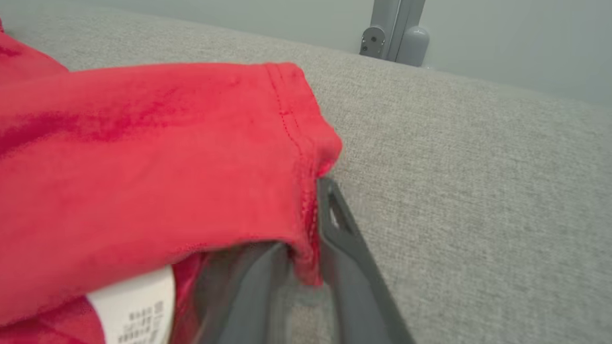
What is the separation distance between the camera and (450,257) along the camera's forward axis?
119 mm

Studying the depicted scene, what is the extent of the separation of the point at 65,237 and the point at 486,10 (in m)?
0.535

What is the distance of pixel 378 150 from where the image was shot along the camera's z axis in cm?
15.4

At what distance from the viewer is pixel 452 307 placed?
10.8 centimetres

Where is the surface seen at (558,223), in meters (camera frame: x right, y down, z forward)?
(0.101, 0.020, 0.133)

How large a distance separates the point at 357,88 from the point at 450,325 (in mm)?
133

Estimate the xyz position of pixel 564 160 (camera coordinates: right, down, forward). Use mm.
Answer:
(124, -6, 159)

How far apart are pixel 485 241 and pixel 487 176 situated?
1.41 inches

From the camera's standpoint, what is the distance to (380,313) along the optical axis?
0.207ft

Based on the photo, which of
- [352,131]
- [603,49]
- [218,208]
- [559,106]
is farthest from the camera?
[603,49]

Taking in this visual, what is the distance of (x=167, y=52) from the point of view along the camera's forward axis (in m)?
0.208

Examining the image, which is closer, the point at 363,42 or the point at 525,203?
the point at 525,203

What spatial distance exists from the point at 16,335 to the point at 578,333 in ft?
0.546

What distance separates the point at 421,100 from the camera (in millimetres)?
191

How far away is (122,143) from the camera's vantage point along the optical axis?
122mm

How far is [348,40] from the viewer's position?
20.86 inches

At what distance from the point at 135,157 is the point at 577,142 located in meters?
0.209

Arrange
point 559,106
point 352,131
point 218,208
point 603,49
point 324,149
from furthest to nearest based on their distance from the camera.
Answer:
point 603,49 → point 559,106 → point 352,131 → point 324,149 → point 218,208

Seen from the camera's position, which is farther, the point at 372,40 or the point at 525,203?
the point at 372,40

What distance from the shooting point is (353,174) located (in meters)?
0.142

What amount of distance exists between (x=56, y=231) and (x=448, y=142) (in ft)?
0.533

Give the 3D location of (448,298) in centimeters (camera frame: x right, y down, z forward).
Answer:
(4.7, 4.1, 11.0)

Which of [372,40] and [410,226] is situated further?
[372,40]
